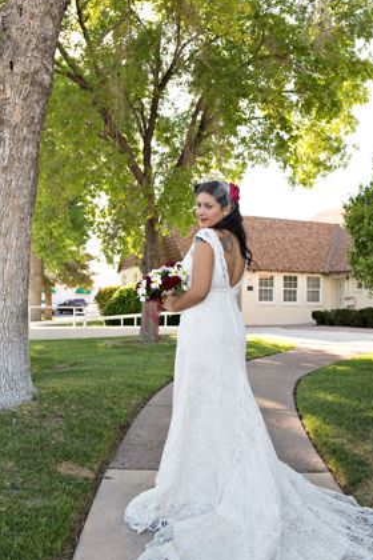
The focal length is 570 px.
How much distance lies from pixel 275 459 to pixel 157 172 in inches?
530

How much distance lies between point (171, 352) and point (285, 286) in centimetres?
1965

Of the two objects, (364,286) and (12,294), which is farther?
(364,286)

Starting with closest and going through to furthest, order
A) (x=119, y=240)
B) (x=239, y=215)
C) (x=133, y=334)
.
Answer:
(x=239, y=215) < (x=133, y=334) < (x=119, y=240)

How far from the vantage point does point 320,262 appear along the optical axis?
33.7m

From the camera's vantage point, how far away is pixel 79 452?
17.9 ft

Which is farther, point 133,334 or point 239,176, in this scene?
point 133,334

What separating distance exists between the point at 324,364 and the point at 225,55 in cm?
809

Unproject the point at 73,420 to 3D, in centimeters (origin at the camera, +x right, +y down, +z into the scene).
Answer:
(-120, 150, 625)

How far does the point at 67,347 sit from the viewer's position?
16.6 m

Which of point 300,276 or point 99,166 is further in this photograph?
point 300,276

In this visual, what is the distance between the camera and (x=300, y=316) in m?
33.3

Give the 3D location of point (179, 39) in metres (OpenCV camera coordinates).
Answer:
(-0.18, -5.98, 13.99)

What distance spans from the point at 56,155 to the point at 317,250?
22483 mm

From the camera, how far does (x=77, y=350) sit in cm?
1565

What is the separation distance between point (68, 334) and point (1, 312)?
15361 millimetres

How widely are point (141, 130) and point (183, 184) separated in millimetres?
2706

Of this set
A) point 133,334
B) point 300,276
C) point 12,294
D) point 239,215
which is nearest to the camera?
point 239,215

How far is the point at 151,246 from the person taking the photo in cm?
1689

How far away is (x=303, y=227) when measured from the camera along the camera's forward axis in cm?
3587

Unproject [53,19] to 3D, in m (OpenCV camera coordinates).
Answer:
(-1.51, -2.98, 6.49)

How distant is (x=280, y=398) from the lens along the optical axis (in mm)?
8503

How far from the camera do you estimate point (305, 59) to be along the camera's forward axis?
13.7 metres
